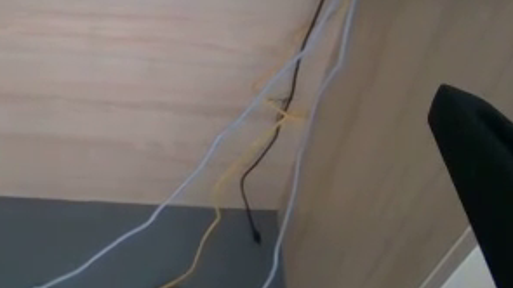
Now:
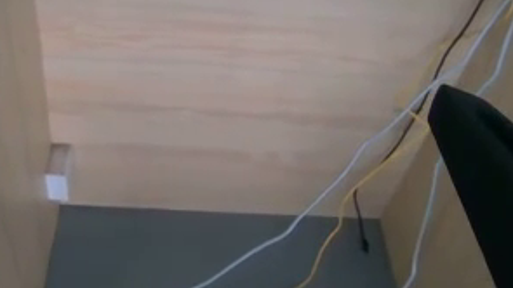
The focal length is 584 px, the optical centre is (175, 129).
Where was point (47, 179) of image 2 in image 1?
out of view
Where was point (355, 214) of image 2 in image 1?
[243, 205]
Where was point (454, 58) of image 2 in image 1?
[313, 47]
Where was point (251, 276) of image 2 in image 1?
[136, 266]
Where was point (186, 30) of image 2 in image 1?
[41, 17]
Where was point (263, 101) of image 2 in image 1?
[134, 90]
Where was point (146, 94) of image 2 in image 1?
[16, 82]
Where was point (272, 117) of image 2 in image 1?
[146, 106]
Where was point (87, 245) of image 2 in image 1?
out of view
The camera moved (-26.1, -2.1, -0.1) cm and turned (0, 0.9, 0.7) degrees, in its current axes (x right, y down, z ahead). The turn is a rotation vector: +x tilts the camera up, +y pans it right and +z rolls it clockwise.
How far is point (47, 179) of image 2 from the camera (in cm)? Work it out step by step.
In image 1: out of view, so can't triangulate
Depth by eye ≈ 111.4 cm
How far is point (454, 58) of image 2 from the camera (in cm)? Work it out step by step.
In image 1: (313, 47)
Lens distortion: small
Corrected for the turn = (313, 47) rotated by (0, -0.9, -0.7) degrees = (302, 46)
Disparity in x = 302 - 454 = -152 px
Pixels from centre = 302 - 175 = 127 px
Depth = (focal length × move right - pixels from centre × move ahead) / disparity = (584 × (-26.1) - 127 × (-0.1)) / (-152) = (-15242.4 - (-12.7)) / (-152) = -15229.7 / (-152) = 100.2 cm
